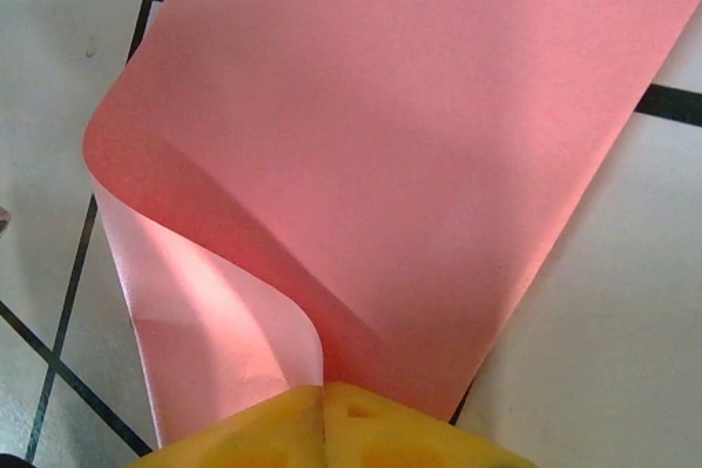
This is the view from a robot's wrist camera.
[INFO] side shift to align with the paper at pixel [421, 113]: right 1.6 cm
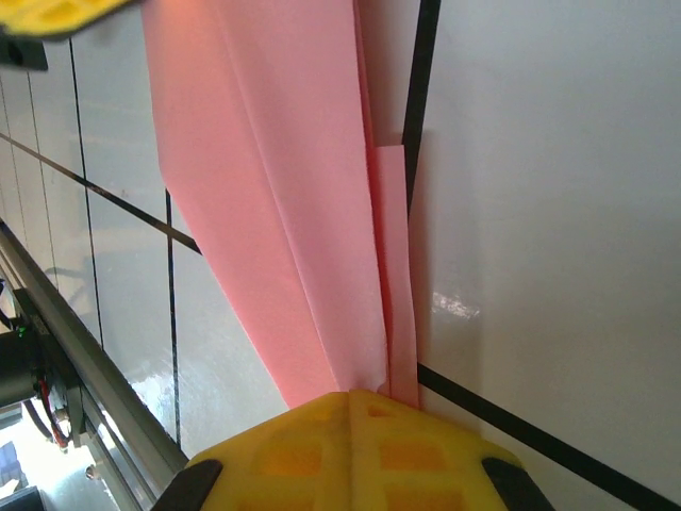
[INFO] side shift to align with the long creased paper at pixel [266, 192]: left 2.0 cm
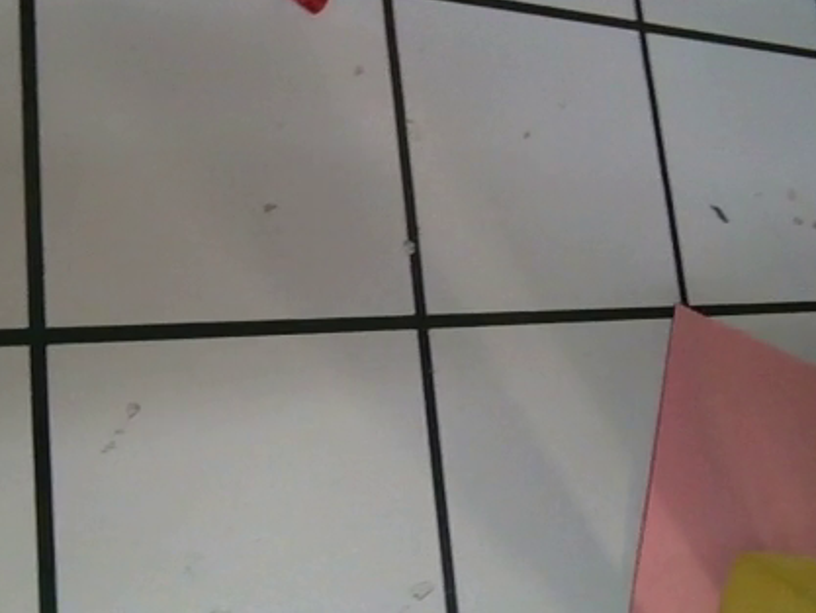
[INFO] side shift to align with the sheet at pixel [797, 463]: right 15.8 cm
